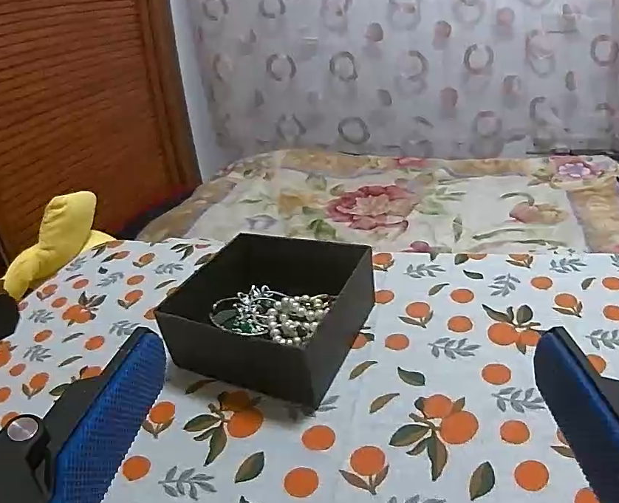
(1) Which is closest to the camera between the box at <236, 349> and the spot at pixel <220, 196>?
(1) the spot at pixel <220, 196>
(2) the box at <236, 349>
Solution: 2
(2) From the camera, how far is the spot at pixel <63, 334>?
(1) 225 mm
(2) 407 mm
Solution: 2
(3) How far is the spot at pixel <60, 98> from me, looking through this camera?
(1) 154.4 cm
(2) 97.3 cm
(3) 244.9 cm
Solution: 2
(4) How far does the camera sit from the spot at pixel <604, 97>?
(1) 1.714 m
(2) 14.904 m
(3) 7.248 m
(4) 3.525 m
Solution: 1
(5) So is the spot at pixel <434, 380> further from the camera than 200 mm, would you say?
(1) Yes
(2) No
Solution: 1
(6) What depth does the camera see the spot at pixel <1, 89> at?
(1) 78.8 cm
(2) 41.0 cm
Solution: 1
